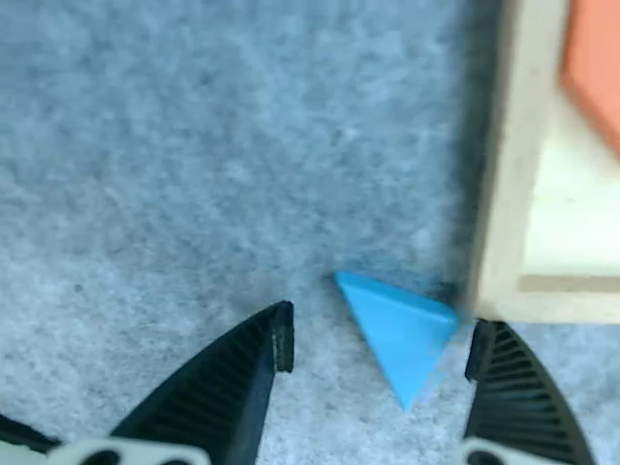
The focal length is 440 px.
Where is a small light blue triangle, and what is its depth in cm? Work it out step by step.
Location: (403, 326)
Edge pixels: (368, 342), (440, 303)
Size in pixels = sqrt((440 - 368)^2 + (342 - 303)^2) = 82 px
Real size: about 2.2 cm
Distance = focal length * real size / size in pixels = 440 * 2.2 / 82 = 11.8 cm
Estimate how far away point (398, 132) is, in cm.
10.0
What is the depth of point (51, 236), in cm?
11.2
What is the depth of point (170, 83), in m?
0.096
